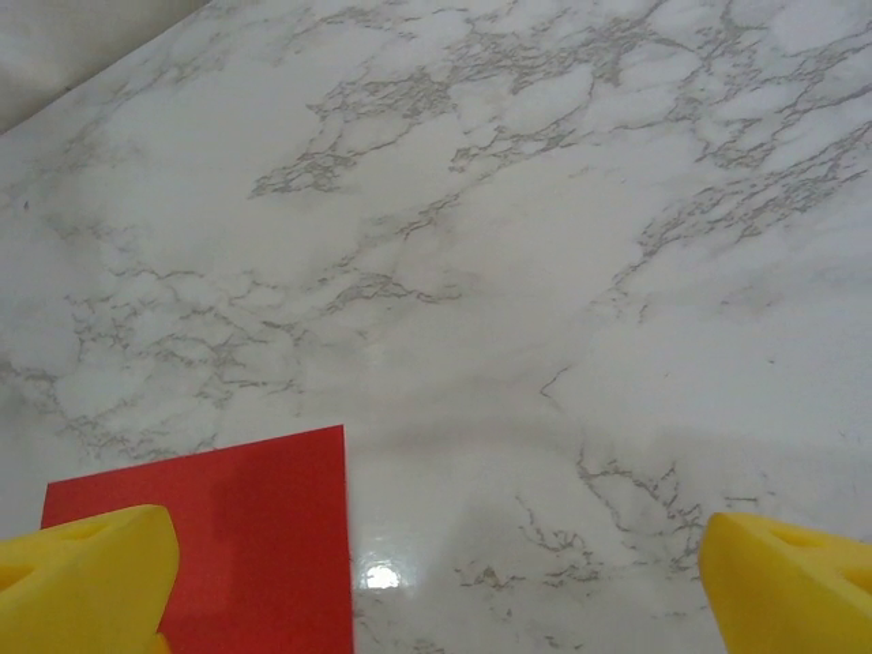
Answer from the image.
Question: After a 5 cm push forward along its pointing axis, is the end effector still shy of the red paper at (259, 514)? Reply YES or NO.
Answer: YES.

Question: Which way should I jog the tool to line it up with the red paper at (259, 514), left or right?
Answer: Left.

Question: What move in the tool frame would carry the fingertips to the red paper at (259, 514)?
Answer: Left by 7.6 cm; down by 9.2 cm; forward by 10.2 cm.

